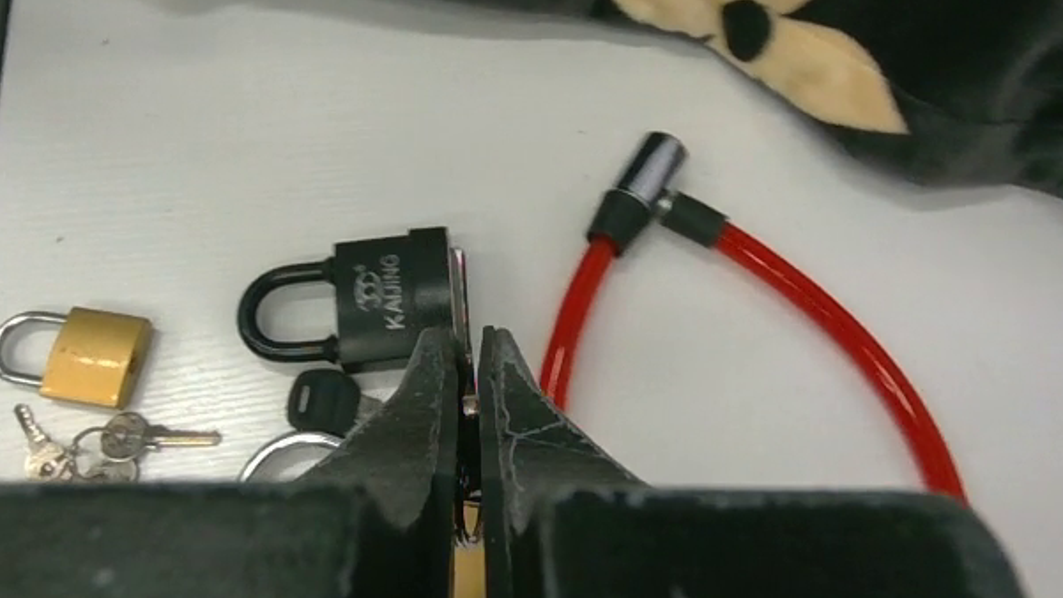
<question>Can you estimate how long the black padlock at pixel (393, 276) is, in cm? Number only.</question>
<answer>9.1</answer>
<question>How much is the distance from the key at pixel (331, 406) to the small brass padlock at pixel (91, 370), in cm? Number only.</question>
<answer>9.3</answer>
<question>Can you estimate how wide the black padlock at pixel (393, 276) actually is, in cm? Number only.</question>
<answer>5.2</answer>
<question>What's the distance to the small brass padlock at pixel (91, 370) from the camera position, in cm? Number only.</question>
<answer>29.3</answer>
